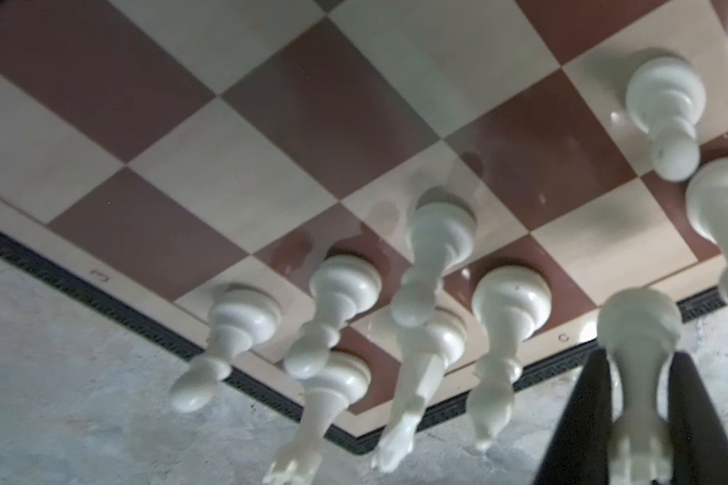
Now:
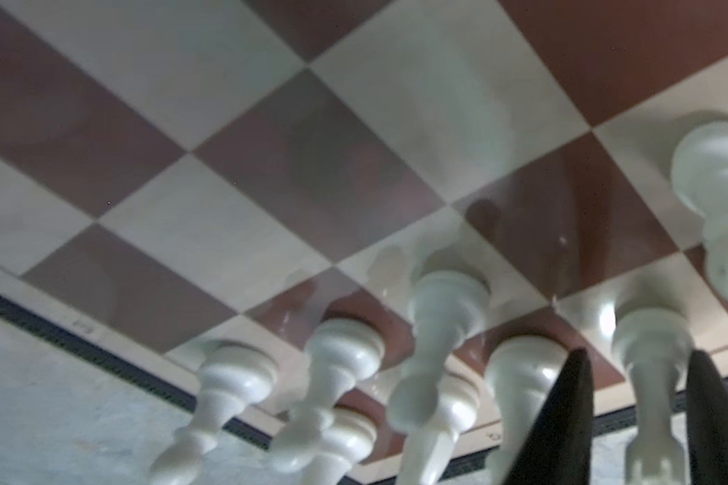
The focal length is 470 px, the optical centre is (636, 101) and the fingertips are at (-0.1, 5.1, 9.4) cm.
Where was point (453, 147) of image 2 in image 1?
[446, 86]
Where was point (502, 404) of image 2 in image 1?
[488, 324]
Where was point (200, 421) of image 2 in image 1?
[213, 353]
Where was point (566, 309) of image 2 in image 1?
[543, 237]
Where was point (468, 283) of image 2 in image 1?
[457, 212]
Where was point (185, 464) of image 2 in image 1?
[203, 387]
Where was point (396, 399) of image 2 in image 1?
[399, 298]
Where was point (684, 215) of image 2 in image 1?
[639, 140]
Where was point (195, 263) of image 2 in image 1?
[213, 205]
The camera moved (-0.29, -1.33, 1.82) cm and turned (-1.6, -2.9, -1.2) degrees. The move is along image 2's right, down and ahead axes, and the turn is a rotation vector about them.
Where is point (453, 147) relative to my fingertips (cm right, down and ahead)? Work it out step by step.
In image 1: (446, 86)
Lens distortion: small
Corrected for the turn = (446, 86) rotated by (1.6, 2.9, 1.2) degrees = (473, 70)
Shift in y = 70 - 147 = -77 px
Pixels from centre = 70 - 101 = -31 px
Depth = (focal length · move down - pixels from centre · move ahead) / shift = (470 · (-1.33) - (-31) · 1.82) / (-77) = (-625.1 - (-56.42)) / (-77) = -568.68 / (-77) = 7.4 cm
Right of the camera = (x - centre x) · depth / focal length = (453 - 636) · 7.4 / 470 = -2.9 cm
Down from the camera = (y - centre y) · depth / focal length = (147 - 101) · 7.4 / 470 = 0.7 cm
Offset = (right, down, depth) - fingertips = (-2.9, 0.7, 7.4) - (-0.1, 5.1, 9.4) = (-2.8, -4.4, -2.0) cm
Between the fingers? no
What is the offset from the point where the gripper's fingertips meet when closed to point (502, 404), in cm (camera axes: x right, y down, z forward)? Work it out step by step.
In image 1: (488, 324)
Lens distortion: small
Corrected for the turn = (488, 324) rotated by (1.6, 2.9, 1.2) degrees = (511, 302)
Shift in y = 302 - 404 = -102 px
Pixels from centre = 302 - 101 = 201 px
Depth = (focal length · move down - pixels from centre · move ahead) / shift = (470 · (-1.33) - 201 · 1.82) / (-102) = (-625.1 - 365.82) / (-102) = -990.92 / (-102) = 9.7 cm
Right of the camera ≈ -2.8 cm
Down from the camera ≈ 5.9 cm
Offset = (right, down, depth) - fingertips = (-2.8, 5.9, 9.7) - (-0.1, 5.1, 9.4) = (-2.7, 0.8, 0.3) cm
Between the fingers? maybe
